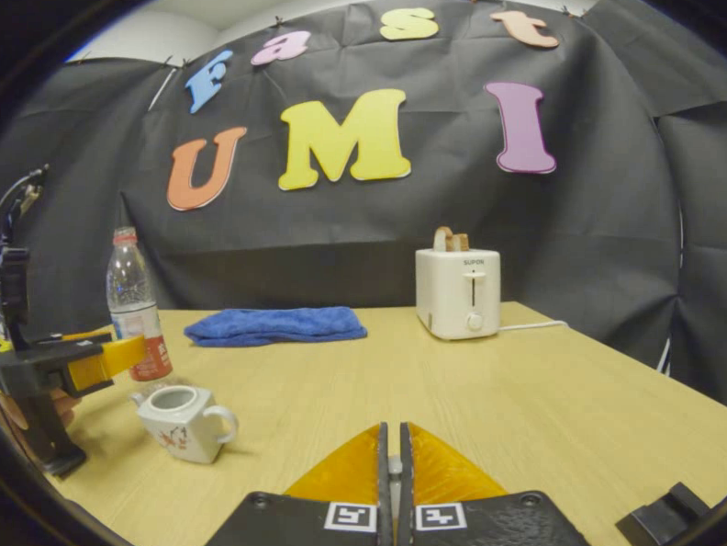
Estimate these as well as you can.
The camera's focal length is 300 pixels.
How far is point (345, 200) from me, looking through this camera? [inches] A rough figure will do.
Roughly 28 in.
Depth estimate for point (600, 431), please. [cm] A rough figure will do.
Approximately 16 cm.
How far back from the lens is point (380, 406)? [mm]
I'd estimate 277 mm.
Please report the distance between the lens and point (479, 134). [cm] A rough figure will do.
Looks like 60 cm.
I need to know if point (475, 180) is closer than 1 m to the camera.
yes
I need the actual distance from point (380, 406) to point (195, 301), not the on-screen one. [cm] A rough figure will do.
~76 cm
